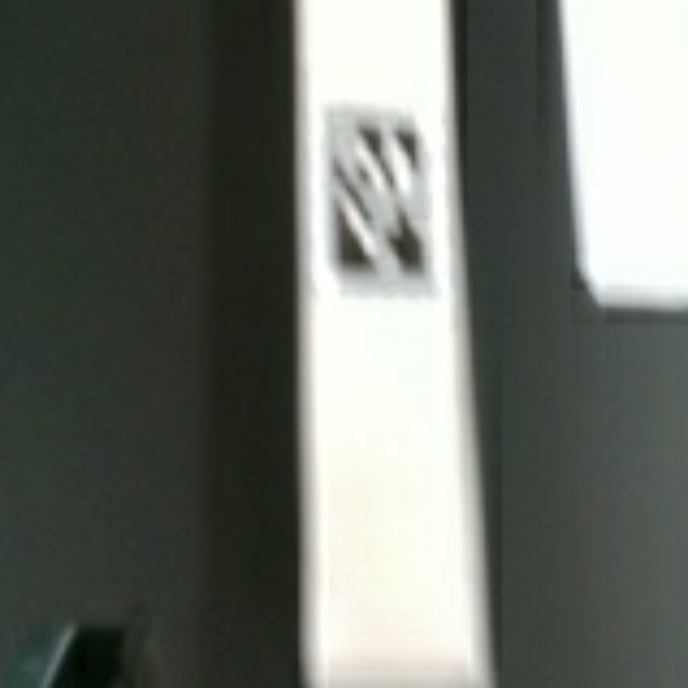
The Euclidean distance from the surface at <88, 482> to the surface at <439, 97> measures 8.7 centimetres.
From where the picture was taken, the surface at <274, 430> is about 15.6 centimetres away.
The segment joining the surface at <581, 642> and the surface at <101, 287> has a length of 11.7 centimetres.
